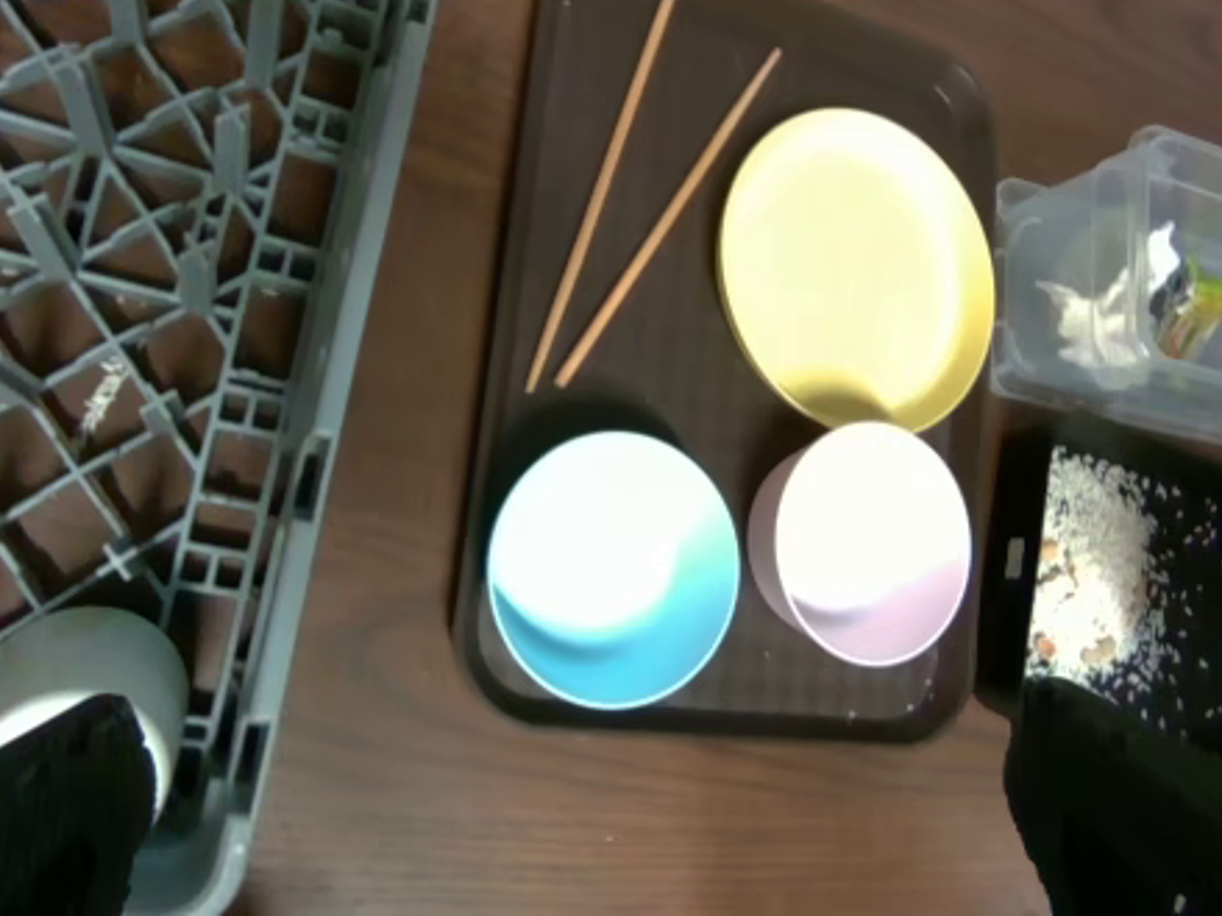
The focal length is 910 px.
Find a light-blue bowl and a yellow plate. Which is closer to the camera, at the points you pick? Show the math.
Light-blue bowl: pixel (616, 555), depth ≈ 44.5 cm
Yellow plate: pixel (855, 279), depth ≈ 52.0 cm
Compare the depths: 44.5 < 52.0
Closer: light-blue bowl
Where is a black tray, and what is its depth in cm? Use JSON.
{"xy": [672, 385], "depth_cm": 47.2}
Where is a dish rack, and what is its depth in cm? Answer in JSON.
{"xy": [40, 123], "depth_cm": 36.6}
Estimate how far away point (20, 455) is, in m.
0.361
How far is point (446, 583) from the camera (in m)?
0.423
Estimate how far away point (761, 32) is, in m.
0.517
